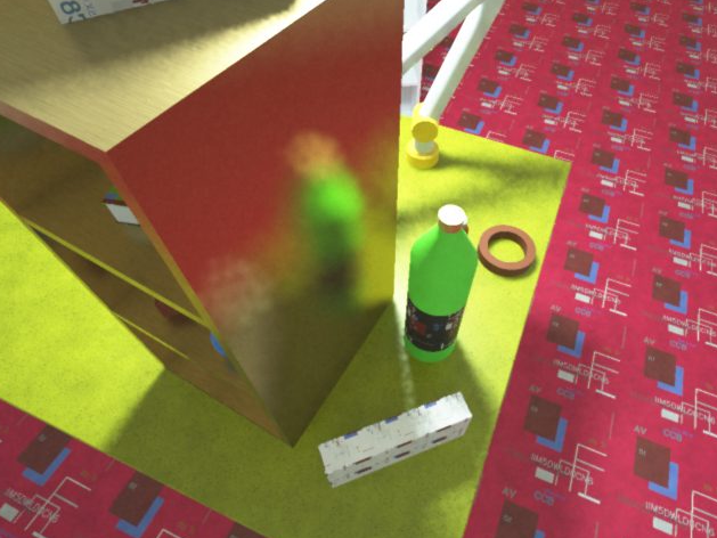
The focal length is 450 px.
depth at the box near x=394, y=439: 584 millimeters
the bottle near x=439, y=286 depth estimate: 555 millimeters
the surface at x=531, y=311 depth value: 1739 millimeters
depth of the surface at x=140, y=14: 307 millimeters
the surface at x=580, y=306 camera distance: 1742 millimeters
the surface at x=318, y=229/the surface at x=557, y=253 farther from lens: The surface at x=557, y=253
